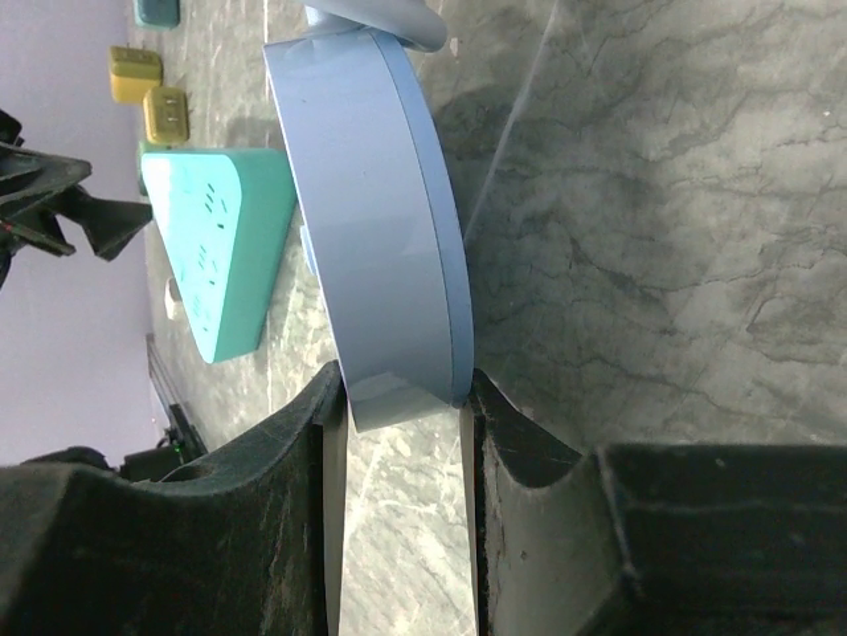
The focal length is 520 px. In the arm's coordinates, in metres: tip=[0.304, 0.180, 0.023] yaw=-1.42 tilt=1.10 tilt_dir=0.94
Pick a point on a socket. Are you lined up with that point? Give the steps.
Socket: pixel (221, 202)
Going straight down, the gripper lands at: (476, 361)
Gap right in the image ≈ -0.154 m
Gap up in the image ≈ 0.049 m
Image right, in the arm's axes = (cos(yaw), sin(yaw)) = (cos(-1.42), sin(-1.42)) = (0.150, -0.989)
Image up, in the arm's axes = (-sin(yaw), cos(yaw)) = (0.989, 0.150)
Move = gap right × image right + gap up × image up = -0.154 × (0.150, -0.989) + 0.049 × (0.989, 0.150) = (0.025, 0.160) m
Goal = tip + move = (0.304, 0.180) + (0.025, 0.160) = (0.329, 0.340) m
Distance to move = √(0.025² + 0.160²) = 0.162 m
Lined up (within 0.02 m)? 0.162 ≥ 0.02, so no
